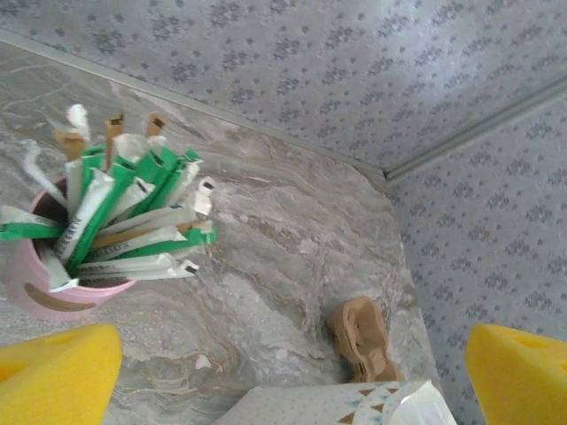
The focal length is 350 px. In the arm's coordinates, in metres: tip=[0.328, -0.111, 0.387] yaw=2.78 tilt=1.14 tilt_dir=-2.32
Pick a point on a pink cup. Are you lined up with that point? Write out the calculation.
Pink cup: pixel (27, 278)
Going straight down, the gripper lands at: (53, 400)
Gap right in the image ~ -0.061 m
Gap up in the image ~ 0.083 m
Image right, in the arm's axes = (cos(yaw), sin(yaw)) = (cos(2.78), sin(2.78)) = (-0.935, 0.354)
Image up, in the arm's axes = (-sin(yaw), cos(yaw)) = (-0.354, -0.935)
Move = gap right * image right + gap up * image up = -0.061 * (-0.935, 0.354) + 0.083 * (-0.354, -0.935) = (0.028, -0.099) m
Target = tip + move = (0.328, -0.111) + (0.028, -0.099) = (0.356, -0.210) m
Length of the move = sqrt(0.028**2 + (-0.099)**2) = 0.103 m
Lined up (within 0.02 m)? 0.103 >= 0.02, so no
